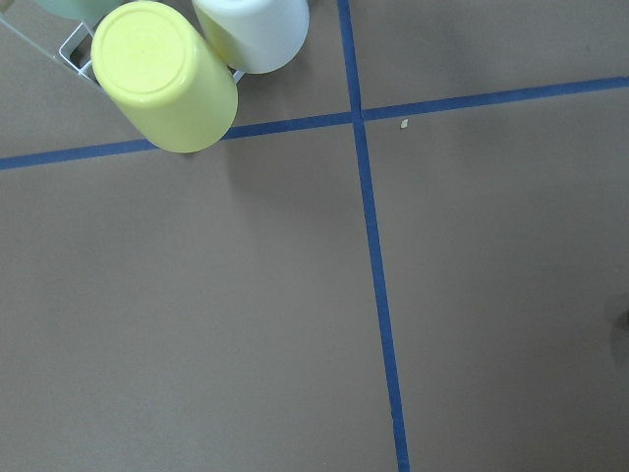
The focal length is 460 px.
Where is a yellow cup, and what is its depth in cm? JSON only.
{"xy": [153, 64], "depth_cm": 23.5}
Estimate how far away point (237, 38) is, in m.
0.272
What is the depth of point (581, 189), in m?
0.392
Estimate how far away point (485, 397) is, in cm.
39.2
